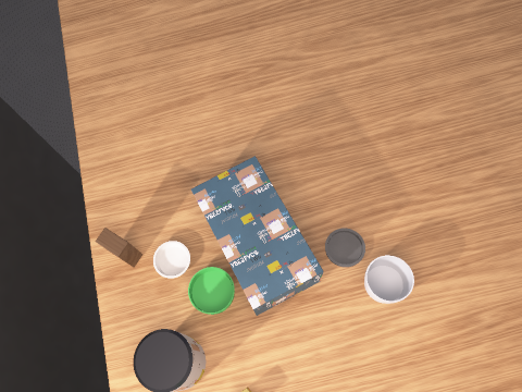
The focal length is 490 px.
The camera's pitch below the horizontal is 70 deg.
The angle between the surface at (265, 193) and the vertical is 90 deg.
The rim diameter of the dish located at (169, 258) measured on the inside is 0.051 meters.
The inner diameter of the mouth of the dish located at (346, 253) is 0.050 meters.
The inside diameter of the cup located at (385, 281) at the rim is 0.060 meters.
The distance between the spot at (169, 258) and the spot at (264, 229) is 0.167 meters.
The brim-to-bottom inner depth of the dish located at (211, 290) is 0.015 meters.
